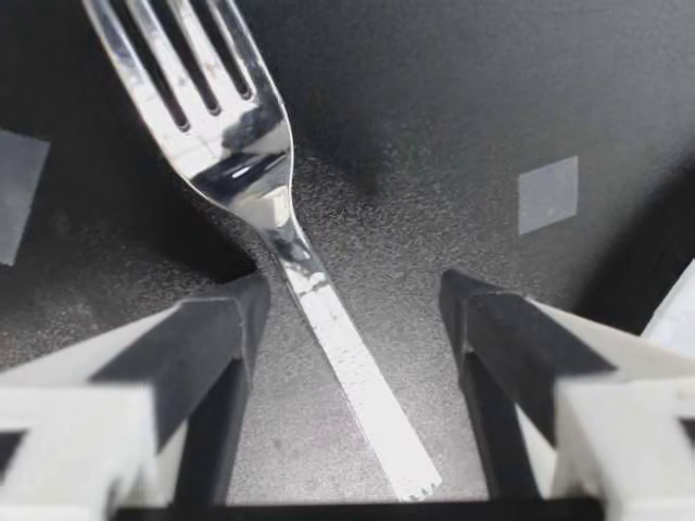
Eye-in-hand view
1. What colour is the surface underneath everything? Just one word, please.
Black
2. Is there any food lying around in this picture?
No, none is visible.
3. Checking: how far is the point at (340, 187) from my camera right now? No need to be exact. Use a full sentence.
The camera is separated from the point at (340, 187) by 16 cm.
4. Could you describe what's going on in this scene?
A shiny metal fork lies diagonally on a dark surface, between the two black and white fingers of a gripper. A couple of flat grey patches can be seen on the surface, and part of something white shows at the right edge.
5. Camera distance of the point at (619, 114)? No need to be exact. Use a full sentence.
The distance from the camera to the point at (619, 114) comes out to 18 cm.
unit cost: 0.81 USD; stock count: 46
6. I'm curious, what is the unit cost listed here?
The unit cost is listed as 0.81 USD.
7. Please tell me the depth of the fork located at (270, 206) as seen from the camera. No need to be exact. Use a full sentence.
The range from the camera to the fork located at (270, 206) is 15 cm.
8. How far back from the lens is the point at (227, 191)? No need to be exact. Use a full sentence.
By my estimate, the point at (227, 191) is 14 cm from the camera.
